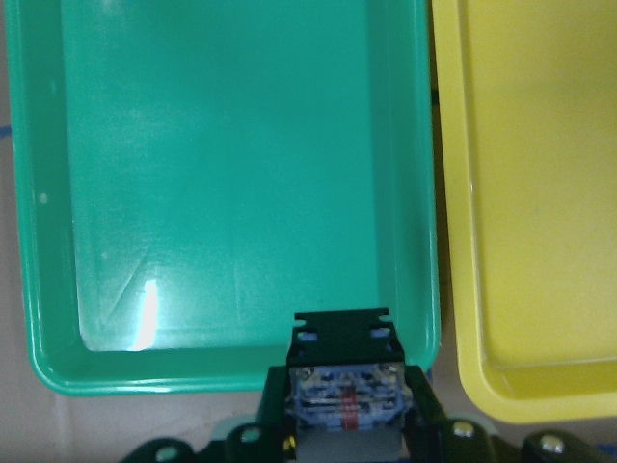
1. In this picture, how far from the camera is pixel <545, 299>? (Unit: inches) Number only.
11.3
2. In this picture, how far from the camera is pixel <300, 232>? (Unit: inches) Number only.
11.3
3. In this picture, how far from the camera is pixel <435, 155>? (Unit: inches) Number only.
10.8
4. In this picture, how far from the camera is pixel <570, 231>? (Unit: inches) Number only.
11.2
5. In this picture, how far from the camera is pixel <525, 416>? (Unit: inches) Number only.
10.4
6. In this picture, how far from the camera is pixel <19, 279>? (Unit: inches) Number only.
11.6
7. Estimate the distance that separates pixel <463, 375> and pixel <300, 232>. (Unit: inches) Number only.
5.1
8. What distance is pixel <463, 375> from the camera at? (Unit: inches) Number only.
10.3
